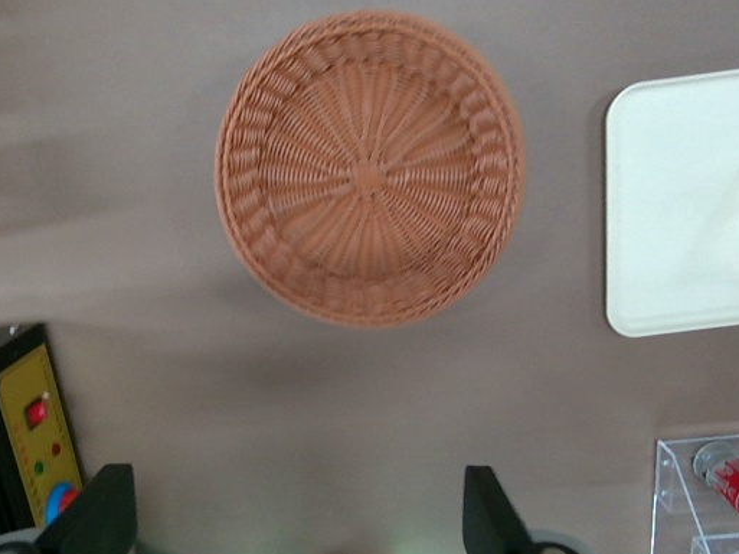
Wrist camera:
**Checking: how far is point [375, 462] from my camera right now?**
67.0 cm

**Work out how far the tray at [673, 199] is from the basket at [370, 168].**
31.8 cm

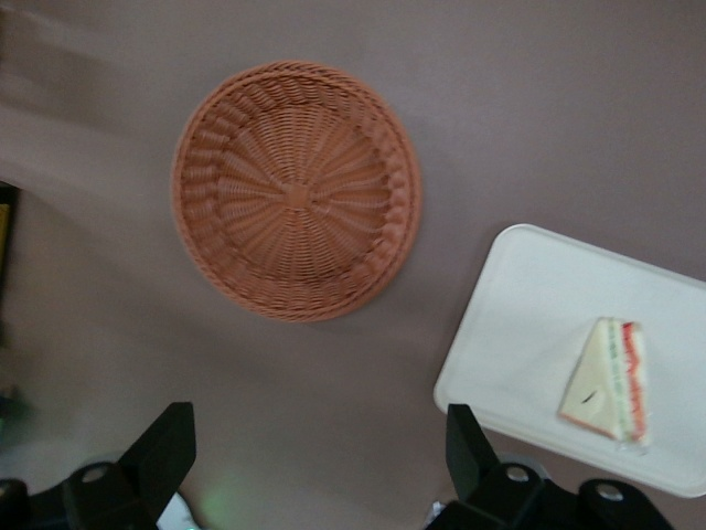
**Checking: how far is the tray at [520, 321] from my camera right now?**
53.8 cm

**Work out how far the tray at [520, 321] is from the basket at [295, 190].**
32.6 cm

